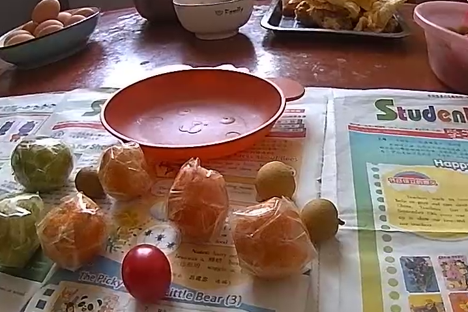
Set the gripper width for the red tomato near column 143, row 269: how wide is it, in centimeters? 2.6 centimeters
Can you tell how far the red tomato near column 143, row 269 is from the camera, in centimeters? 19.2 centimeters
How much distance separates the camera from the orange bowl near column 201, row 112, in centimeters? 34.7 centimeters
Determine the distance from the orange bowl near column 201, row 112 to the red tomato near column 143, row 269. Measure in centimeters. 19.5 centimeters
